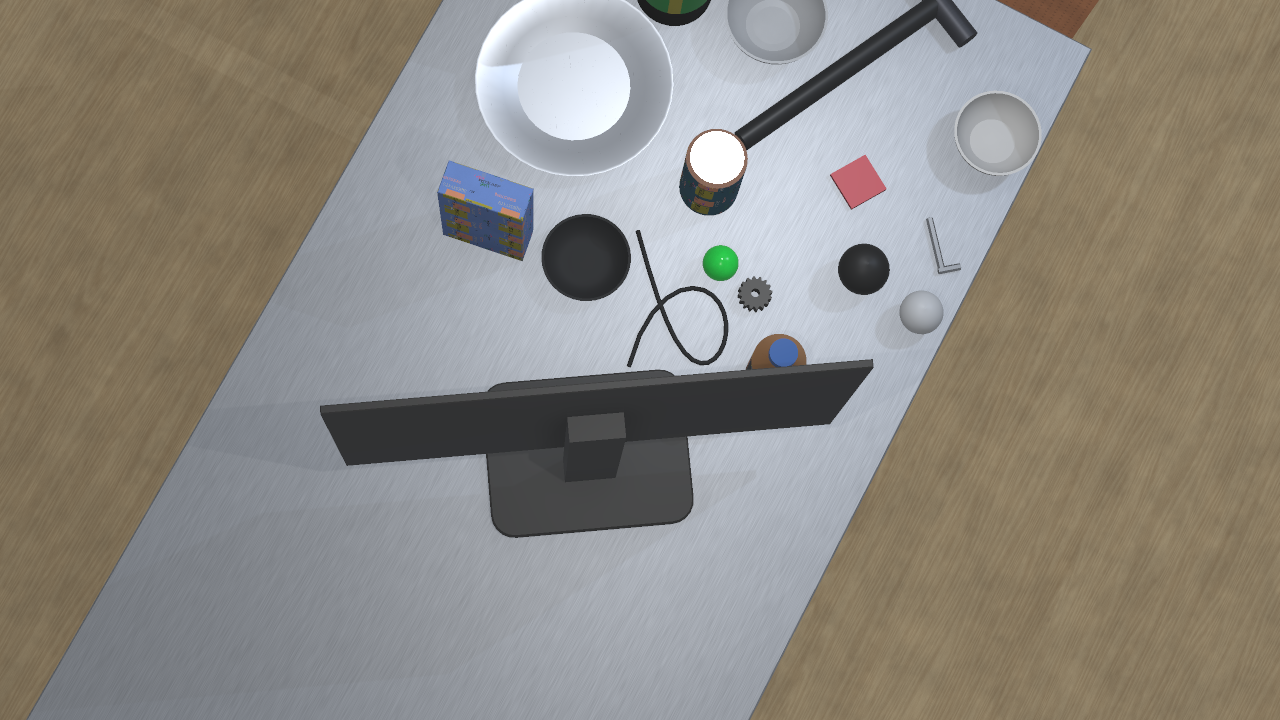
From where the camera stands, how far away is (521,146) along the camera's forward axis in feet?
8.394

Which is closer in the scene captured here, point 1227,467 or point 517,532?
point 517,532

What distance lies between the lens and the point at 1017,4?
3.308 meters

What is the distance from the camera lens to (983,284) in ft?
10.877

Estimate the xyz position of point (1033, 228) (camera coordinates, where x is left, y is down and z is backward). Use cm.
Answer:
(-56.9, -19.0, -333.5)

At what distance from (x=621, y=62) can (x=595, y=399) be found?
572mm

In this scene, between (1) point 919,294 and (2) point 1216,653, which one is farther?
(2) point 1216,653

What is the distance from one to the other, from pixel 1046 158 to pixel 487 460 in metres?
1.213

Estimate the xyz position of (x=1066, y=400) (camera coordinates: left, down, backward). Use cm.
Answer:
(-60.8, 5.8, -328.8)

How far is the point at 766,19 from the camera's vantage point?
261.6cm

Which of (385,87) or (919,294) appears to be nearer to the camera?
(919,294)

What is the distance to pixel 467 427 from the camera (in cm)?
224.9

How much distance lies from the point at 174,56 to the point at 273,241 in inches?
12.25

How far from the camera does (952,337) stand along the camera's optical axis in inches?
129.84

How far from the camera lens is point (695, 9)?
257.6cm

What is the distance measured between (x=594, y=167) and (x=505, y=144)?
0.333 ft

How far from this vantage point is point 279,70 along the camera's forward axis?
3.327 meters

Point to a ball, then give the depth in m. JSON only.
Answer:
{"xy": [720, 263], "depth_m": 2.521}

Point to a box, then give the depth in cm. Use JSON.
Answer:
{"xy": [486, 210], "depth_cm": 238.4}
